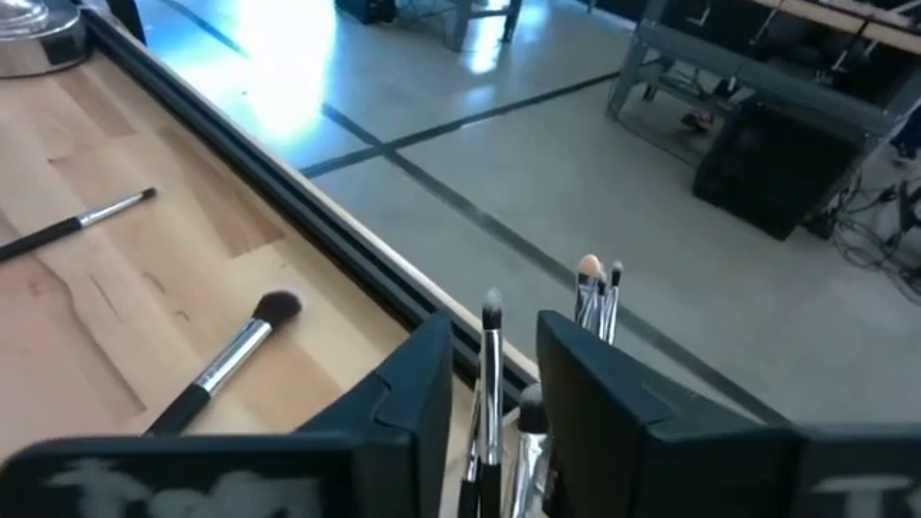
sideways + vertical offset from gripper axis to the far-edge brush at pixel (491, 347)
0.1 centimeters to the left; 1.8 centimeters down.
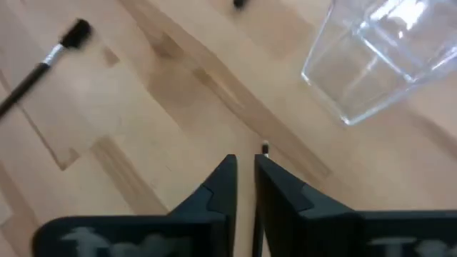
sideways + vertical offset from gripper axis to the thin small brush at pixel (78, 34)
13.9 centimeters to the left; 6.0 centimeters up.
